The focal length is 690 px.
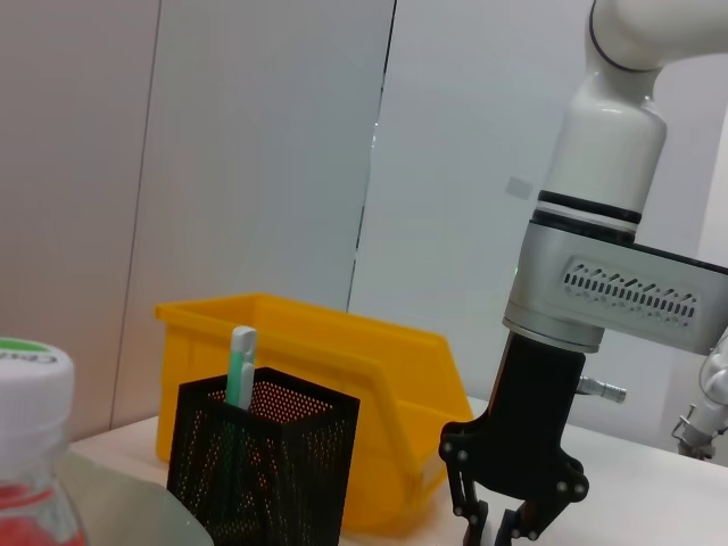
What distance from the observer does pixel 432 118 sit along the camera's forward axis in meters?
0.865

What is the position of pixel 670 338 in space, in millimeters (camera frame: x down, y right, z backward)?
(31, 155, -344)

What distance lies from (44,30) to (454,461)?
1.225 feet

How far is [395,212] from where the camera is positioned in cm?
89.0

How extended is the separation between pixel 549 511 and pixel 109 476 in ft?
0.782

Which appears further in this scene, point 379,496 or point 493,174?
point 493,174

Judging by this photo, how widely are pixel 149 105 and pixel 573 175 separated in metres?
0.344

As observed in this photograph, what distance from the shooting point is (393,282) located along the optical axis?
0.896m

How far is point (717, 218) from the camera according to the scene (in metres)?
2.202

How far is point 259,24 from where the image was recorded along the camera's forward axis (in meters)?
0.651

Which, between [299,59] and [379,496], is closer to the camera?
[379,496]

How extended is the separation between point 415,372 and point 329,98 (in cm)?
36.5

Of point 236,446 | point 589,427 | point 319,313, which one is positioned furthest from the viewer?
point 589,427

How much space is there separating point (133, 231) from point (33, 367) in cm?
43.2

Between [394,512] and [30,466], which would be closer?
[30,466]

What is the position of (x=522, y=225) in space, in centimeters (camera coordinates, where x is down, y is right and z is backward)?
(-6.0, 19.9, -82.9)

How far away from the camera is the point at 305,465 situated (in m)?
0.351

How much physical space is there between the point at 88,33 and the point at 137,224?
0.484 ft

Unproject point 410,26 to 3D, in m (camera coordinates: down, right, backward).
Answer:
(-0.312, 0.067, -0.871)

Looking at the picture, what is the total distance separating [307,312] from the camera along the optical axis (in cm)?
59.9

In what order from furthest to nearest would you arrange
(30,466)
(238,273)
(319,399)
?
(238,273), (319,399), (30,466)

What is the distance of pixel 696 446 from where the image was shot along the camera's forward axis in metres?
1.867

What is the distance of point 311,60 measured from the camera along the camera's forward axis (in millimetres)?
736
